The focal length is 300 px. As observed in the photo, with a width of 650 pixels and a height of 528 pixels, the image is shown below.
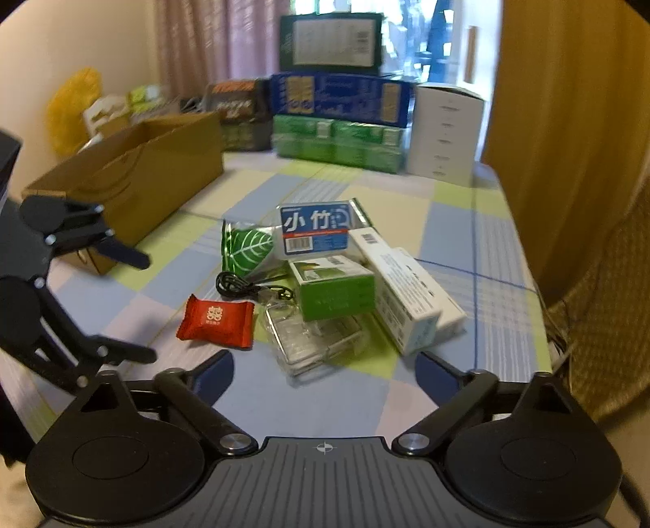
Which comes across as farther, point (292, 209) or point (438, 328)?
point (292, 209)

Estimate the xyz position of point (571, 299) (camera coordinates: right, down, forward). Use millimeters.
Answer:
(714, 47, 664)

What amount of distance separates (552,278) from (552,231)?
16.1cm

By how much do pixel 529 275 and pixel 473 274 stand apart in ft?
0.296

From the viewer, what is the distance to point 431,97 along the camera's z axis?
43.2cm

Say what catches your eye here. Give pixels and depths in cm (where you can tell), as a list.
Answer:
- black cable [240,284]
- red packet [217,317]: 25.9 cm

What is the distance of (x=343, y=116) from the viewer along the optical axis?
50.0cm

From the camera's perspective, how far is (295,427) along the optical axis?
20.9 cm

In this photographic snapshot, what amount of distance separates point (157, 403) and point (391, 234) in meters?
0.363

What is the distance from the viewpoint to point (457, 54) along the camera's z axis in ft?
3.404

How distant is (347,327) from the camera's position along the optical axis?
24.8 cm

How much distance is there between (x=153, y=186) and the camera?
377mm

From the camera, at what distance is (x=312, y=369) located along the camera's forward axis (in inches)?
9.75

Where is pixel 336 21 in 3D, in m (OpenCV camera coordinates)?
(0.025, -0.445, 0.378)

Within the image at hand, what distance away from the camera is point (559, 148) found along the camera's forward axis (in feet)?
1.700

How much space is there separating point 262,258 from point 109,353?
18.7 centimetres

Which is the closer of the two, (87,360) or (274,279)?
(87,360)
